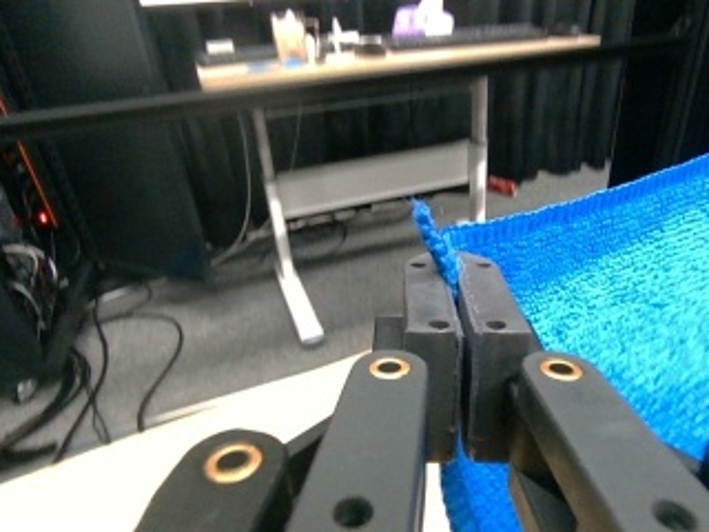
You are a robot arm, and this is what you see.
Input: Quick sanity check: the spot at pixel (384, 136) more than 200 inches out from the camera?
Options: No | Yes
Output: No
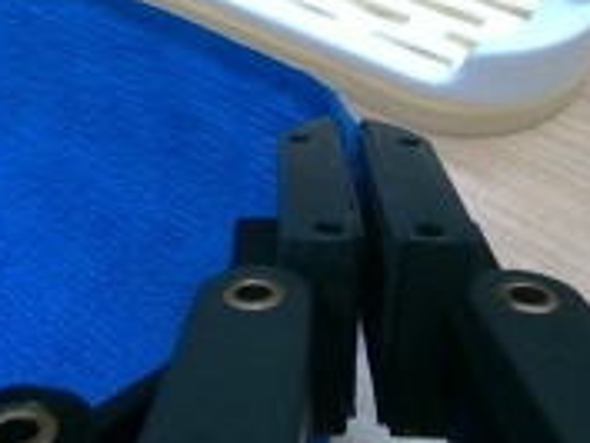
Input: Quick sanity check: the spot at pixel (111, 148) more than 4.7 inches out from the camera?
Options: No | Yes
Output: Yes
